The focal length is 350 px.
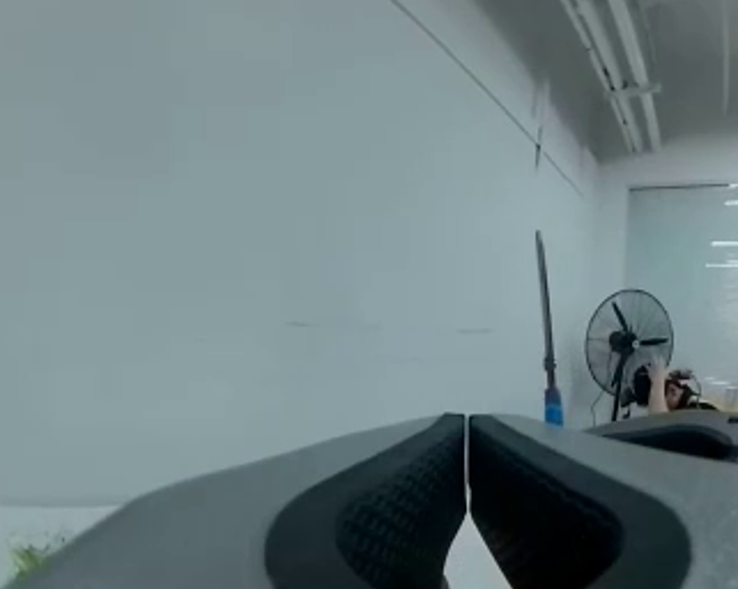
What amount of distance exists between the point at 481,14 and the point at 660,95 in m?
2.25

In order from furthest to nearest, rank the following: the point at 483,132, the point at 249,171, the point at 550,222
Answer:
the point at 550,222 → the point at 483,132 → the point at 249,171

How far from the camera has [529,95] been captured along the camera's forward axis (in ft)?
5.29

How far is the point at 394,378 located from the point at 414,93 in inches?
37.99

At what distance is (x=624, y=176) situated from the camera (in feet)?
7.69

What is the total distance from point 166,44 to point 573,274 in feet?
8.19

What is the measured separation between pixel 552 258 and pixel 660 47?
2.30 m

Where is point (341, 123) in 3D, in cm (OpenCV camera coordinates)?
(-9.4, -47.2, 91.7)

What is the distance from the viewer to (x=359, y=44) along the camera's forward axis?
90.9 centimetres

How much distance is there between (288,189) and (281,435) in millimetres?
614

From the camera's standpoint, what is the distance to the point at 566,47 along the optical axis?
1.95m

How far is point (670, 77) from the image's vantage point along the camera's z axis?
196.6 centimetres

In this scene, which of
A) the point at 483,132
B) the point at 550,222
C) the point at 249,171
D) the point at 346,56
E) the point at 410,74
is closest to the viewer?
the point at 249,171

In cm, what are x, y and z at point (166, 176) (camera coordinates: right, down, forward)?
(-42.3, -22.6, 67.6)

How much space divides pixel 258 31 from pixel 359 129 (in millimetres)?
380

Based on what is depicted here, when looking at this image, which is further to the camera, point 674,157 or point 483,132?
point 674,157

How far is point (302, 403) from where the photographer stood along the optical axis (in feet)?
3.05

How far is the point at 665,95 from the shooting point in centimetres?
202.1

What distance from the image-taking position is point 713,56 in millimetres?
1558

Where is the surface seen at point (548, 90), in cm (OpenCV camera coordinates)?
(108.4, -129.8, 175.8)

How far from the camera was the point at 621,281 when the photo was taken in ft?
7.67

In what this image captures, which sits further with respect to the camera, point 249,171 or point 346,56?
point 346,56
